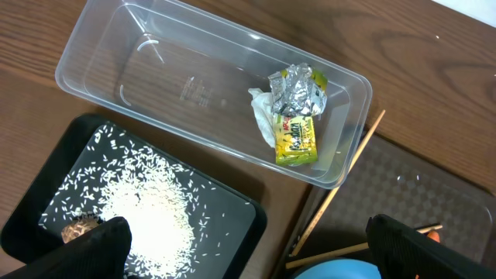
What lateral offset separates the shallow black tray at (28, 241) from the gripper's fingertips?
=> left: 277 millimeters
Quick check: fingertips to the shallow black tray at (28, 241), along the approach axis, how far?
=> 153 millimeters
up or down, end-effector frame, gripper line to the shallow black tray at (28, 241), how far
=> down: 179 millimeters
